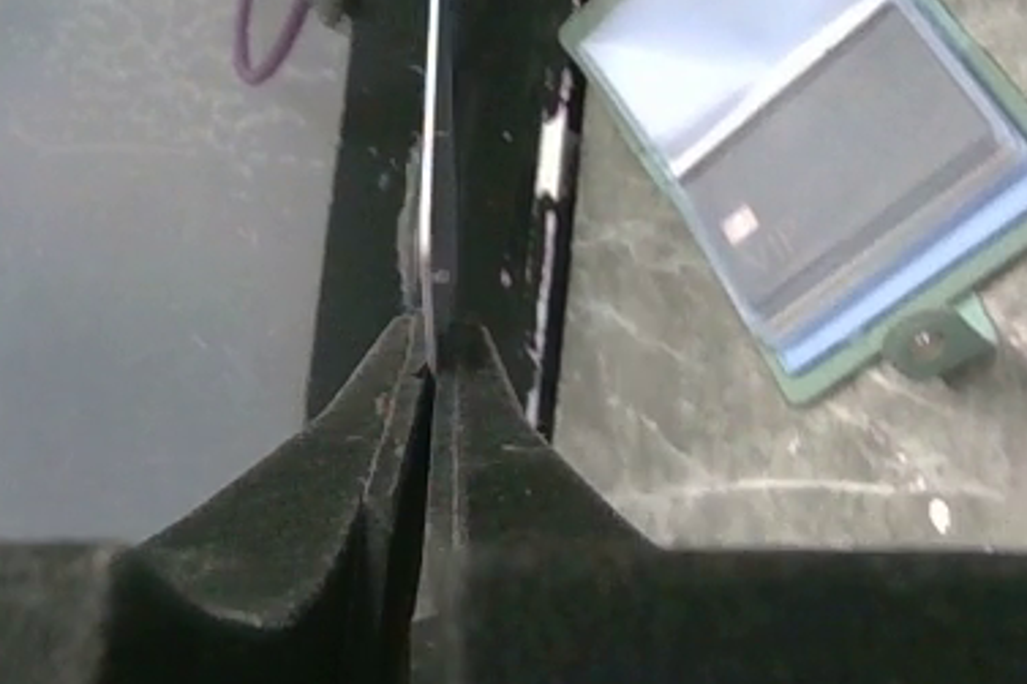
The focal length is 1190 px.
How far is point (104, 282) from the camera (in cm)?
61.0
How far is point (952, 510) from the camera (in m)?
0.321
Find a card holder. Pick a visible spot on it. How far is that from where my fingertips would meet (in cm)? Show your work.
Where the fingertips would meet: at (436, 350), depth ≈ 14.9 cm
Card holder: at (832, 113), depth ≈ 34.7 cm
Ahead = object depth − fingertip depth = 34.7 − 14.9 = 19.8 cm
Right of the fingertips ≈ 10.9 cm
Down from the fingertips ≈ -4.5 cm
Total distance = √(ahead² + right² + down²) = √(19.8² + 10.9² + (-4.5)²) = 23.0 cm
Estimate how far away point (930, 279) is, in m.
0.330
